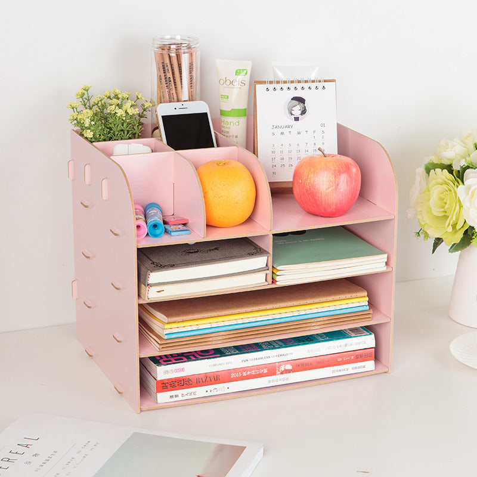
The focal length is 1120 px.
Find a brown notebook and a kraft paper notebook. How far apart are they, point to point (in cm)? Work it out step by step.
Brown notebook: at (253, 300), depth ~ 129.2 cm
Kraft paper notebook: at (248, 334), depth ~ 127.9 cm
Gap across the image ~ 3.9 cm
Depth gap = 129.2 - 127.9 = 1.3 cm
Straight-line distance = sqrt(gap across the image**2 + depth gap**2) = sqrt(3.9**2 + 1.3**2) = 4.1 cm
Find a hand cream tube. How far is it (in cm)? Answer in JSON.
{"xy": [234, 98], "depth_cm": 137.1}
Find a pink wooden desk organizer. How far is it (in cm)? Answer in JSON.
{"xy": [185, 199], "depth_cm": 124.3}
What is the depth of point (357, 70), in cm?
150.8
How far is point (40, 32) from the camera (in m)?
1.36
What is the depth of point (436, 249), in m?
1.62
